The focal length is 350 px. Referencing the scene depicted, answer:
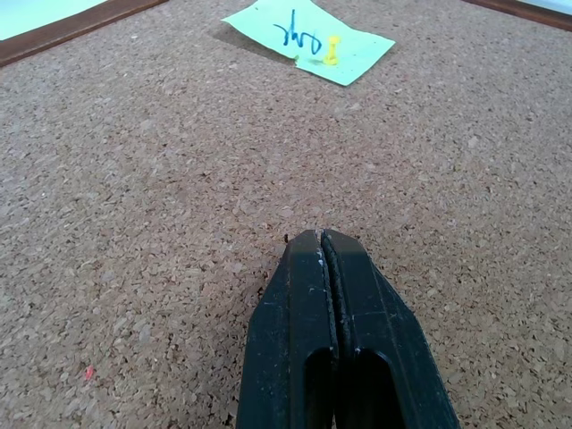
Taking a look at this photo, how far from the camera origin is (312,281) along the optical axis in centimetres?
7.3

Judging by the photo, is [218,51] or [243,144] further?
[218,51]

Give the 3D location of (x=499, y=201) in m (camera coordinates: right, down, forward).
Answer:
(0.075, -0.005, 0.123)

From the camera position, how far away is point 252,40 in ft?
0.608

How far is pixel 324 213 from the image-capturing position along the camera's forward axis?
0.382 feet

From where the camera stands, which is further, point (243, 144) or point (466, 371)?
point (243, 144)

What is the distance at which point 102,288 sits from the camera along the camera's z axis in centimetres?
9.7

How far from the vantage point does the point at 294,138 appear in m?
0.139

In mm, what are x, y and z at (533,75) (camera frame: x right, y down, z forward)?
(126, -72, 176)

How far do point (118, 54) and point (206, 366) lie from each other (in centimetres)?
15.8

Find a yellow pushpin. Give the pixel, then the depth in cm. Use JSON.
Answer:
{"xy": [332, 50], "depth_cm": 17.9}

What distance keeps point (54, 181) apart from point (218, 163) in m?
0.056

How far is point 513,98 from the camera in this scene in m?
0.163

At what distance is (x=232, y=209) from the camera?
0.379 feet

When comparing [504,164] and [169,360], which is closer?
[169,360]

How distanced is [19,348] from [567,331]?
5.65 inches

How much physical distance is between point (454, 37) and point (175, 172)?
0.176m

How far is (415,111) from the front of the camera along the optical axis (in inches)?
6.02
